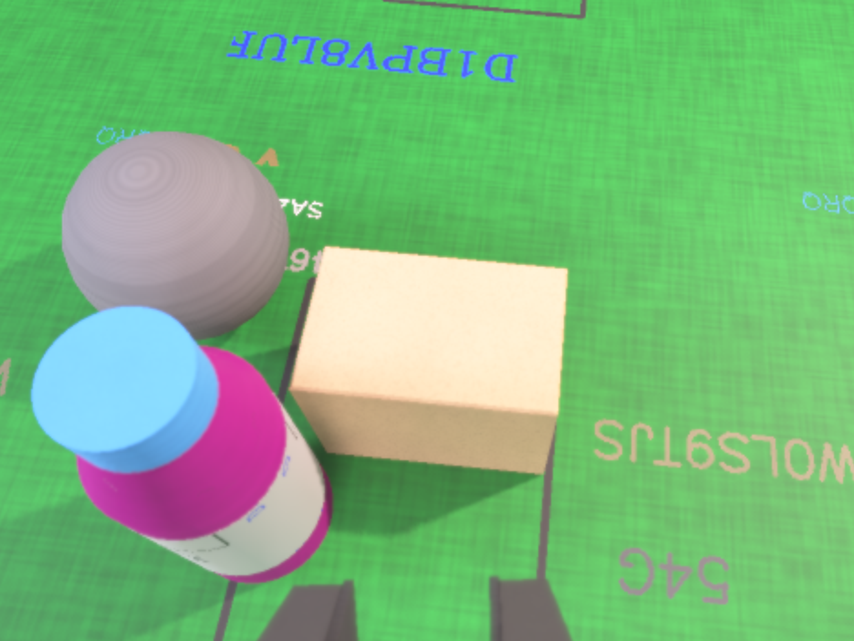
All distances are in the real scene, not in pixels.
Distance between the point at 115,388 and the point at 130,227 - 8.3 cm
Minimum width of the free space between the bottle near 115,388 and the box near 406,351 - 0.4 cm
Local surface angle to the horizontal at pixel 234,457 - 66 deg
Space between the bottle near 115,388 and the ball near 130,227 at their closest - 2.9 cm
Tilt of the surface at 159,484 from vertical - 24 deg
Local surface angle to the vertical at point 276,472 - 0 deg
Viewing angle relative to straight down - 29 deg
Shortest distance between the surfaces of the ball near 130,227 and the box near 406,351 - 2.1 cm
